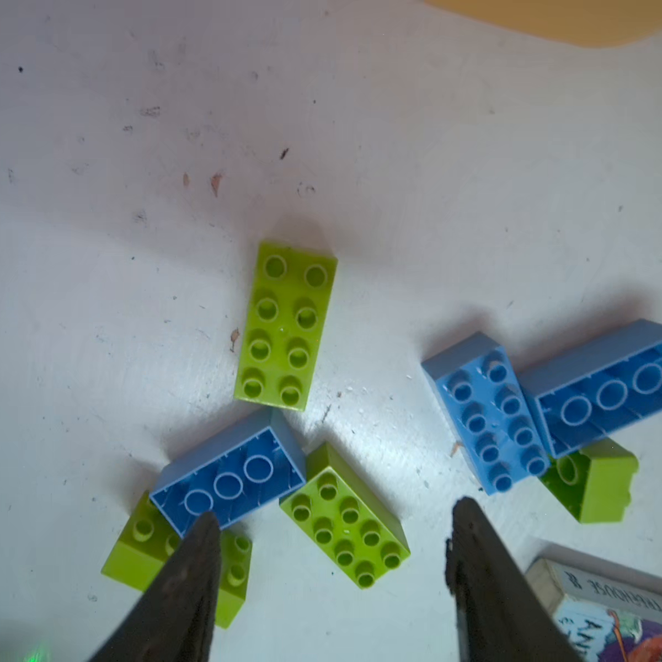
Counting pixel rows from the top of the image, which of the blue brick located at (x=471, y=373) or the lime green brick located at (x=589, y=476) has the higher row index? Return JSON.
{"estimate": "the lime green brick"}
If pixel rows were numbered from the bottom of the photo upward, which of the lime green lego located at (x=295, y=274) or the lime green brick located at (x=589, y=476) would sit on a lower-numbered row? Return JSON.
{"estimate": "the lime green brick"}
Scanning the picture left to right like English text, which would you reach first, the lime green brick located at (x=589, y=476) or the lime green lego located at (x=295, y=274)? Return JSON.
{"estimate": "the lime green lego"}
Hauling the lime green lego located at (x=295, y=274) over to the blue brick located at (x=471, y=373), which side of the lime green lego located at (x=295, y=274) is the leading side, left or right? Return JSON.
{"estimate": "right"}
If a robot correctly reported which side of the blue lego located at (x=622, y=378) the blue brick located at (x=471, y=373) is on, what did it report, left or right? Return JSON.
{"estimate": "left"}
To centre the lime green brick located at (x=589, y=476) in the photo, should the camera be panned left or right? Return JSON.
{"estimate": "right"}
